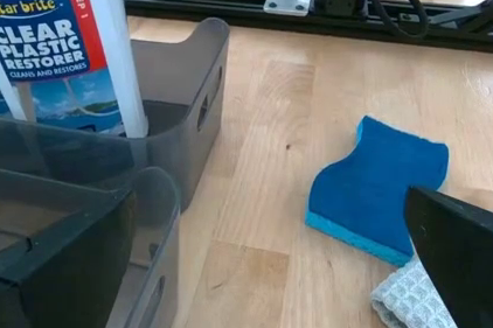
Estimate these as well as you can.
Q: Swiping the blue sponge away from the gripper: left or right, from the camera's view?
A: right
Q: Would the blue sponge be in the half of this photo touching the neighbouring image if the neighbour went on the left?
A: no
